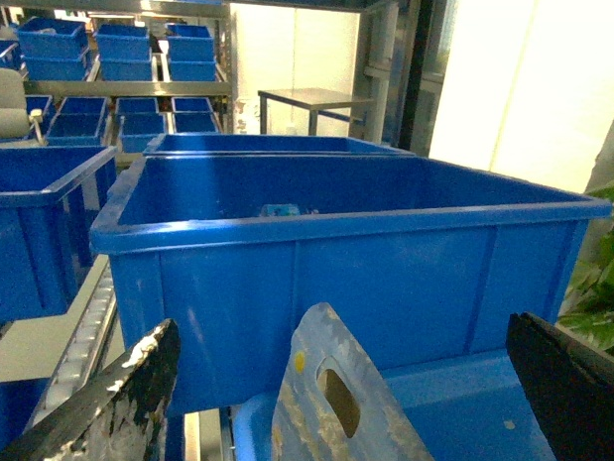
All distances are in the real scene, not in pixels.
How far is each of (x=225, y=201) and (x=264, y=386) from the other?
0.35 m

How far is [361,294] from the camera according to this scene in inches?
13.41

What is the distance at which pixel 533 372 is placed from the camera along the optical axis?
0.303 feet

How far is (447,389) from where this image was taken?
1.255ft

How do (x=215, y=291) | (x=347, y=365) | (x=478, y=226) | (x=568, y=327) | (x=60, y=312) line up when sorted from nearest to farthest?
(x=347, y=365), (x=215, y=291), (x=478, y=226), (x=60, y=312), (x=568, y=327)

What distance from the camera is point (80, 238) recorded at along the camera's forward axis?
0.59 metres

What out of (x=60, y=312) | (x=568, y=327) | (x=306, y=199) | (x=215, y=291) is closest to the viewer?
(x=215, y=291)

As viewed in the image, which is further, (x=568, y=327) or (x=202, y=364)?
(x=568, y=327)

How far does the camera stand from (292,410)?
0.24 m

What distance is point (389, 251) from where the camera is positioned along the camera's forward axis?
332 millimetres

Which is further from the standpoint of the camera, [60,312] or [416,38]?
[416,38]

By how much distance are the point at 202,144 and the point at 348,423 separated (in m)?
0.82

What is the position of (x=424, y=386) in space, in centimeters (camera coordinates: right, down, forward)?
(11.2, 14.9, 37.6)

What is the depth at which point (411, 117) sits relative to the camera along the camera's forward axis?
0.85m

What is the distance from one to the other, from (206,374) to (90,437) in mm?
276

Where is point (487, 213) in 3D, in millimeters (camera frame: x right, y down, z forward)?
(157, -15, 344)

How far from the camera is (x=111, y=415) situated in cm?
7.0

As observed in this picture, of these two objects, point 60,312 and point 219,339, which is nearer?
point 219,339

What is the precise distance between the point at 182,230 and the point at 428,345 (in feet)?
0.86

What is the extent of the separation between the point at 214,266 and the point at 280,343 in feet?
0.30

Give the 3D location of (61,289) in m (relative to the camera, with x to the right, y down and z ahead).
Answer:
(-0.326, 0.079, 0.530)

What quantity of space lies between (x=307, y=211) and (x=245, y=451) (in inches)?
17.27

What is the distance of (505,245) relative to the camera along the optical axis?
0.37 meters
